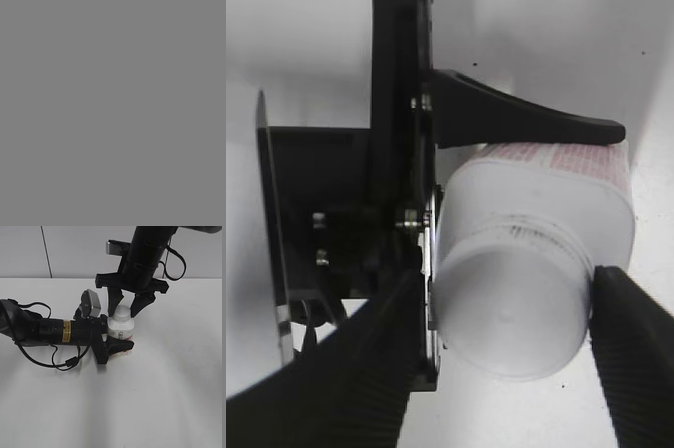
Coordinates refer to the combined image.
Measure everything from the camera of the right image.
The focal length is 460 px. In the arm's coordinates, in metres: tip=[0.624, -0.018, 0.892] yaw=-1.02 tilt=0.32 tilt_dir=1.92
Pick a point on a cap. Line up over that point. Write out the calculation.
Cap: at (511, 313)
Spot straight below the gripper: (506, 302)
Gap right in the picture ≈ 0.004 m
Gap up in the picture ≈ 0.003 m
Picture right, in the arm's axes = (cos(yaw), sin(yaw)) = (cos(-1.02), sin(-1.02)) = (0.523, -0.852)
Picture up, in the arm's axes = (-sin(yaw), cos(yaw)) = (0.852, 0.523)
Move = gap right · picture right + gap up · picture up = 0.004 · (0.523, -0.852) + 0.003 · (0.852, 0.523) = (0.005, -0.002) m
New position = tip + move = (0.624, -0.018) + (0.005, -0.002) = (0.629, -0.020) m
Length of the move = √(0.005² + (-0.002)²) = 0.005 m
Lined up already (within 0.02 m)? 0.005 < 0.02, so yes
